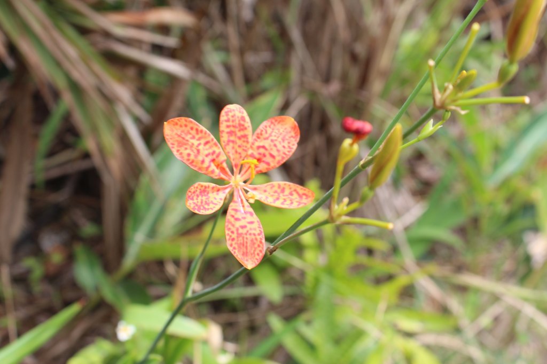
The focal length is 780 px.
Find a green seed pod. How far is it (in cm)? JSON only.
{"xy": [386, 158], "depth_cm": 24.7}
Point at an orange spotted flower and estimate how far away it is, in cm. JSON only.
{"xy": [242, 175], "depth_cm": 28.9}
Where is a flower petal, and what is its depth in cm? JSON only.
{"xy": [244, 232], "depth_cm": 26.1}
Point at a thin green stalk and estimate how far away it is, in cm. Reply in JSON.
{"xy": [199, 259], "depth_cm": 28.5}
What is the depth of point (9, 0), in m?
0.430
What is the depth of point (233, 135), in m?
0.282
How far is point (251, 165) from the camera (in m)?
0.282
